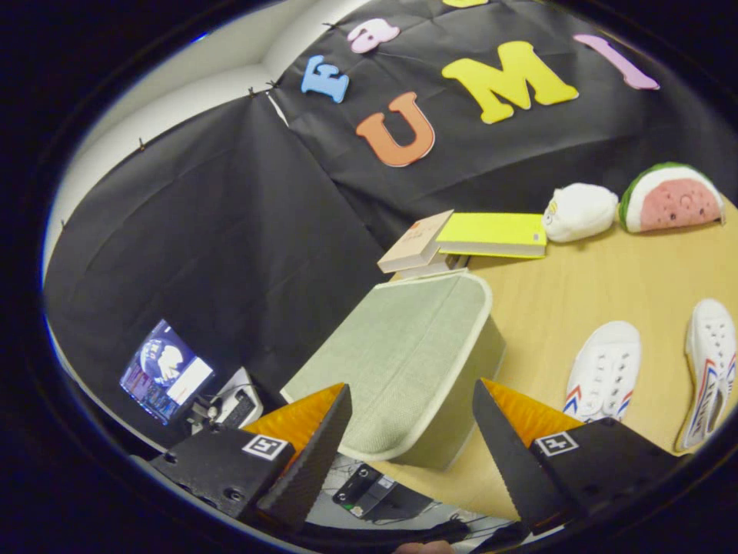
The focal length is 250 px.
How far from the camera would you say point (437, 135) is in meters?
0.662

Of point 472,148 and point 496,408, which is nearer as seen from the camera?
point 496,408

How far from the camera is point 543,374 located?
244 millimetres

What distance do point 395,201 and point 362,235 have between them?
9.94 inches

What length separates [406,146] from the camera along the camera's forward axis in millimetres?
764

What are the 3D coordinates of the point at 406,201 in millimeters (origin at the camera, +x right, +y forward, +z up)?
(137, 925, 342)

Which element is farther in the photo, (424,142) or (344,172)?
(344,172)

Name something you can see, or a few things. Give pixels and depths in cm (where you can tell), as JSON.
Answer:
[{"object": "lit screen", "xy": [164, 372]}, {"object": "white plush toy", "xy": [580, 211], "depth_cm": 35.1}, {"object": "tan book", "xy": [415, 241], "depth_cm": 63.3}, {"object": "watermelon plush", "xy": [673, 198]}, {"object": "green fabric storage box", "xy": [406, 354]}, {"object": "yellow book", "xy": [494, 234], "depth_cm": 50.4}]

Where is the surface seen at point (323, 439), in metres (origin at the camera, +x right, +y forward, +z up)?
(-0.024, 0.084, -0.079)

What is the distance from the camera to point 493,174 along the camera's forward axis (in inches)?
24.94

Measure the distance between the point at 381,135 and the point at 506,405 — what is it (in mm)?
980

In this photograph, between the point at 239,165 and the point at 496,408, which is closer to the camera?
the point at 496,408

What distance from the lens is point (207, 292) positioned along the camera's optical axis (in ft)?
2.869

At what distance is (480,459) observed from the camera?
0.627ft

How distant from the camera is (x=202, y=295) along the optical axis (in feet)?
2.835

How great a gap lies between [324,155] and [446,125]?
61.1cm

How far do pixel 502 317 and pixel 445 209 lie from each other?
58.0 centimetres

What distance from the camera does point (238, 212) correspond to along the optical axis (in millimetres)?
935
